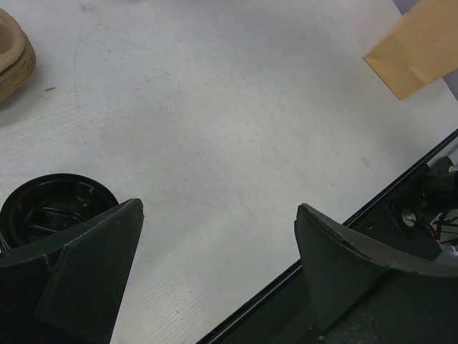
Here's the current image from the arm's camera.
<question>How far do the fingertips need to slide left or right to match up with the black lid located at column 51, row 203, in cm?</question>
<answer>left: 15.5 cm</answer>
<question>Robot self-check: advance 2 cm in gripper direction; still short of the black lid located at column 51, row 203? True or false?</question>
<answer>true</answer>
